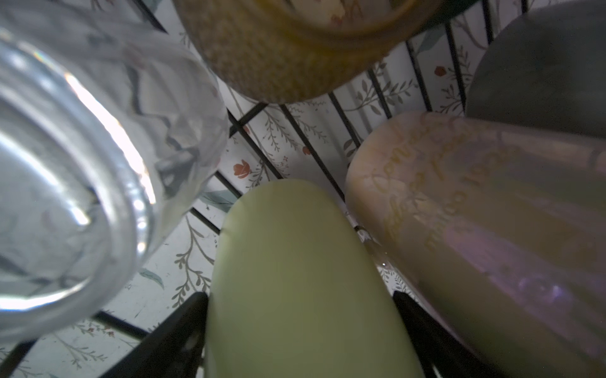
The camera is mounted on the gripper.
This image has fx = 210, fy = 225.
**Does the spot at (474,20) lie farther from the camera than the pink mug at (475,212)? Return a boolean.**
true

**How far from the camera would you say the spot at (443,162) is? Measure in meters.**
Around 0.08 m.

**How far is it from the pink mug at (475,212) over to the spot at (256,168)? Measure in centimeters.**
Estimated: 12 cm.

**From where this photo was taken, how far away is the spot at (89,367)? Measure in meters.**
0.17 m.

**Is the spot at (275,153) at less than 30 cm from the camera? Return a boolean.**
true

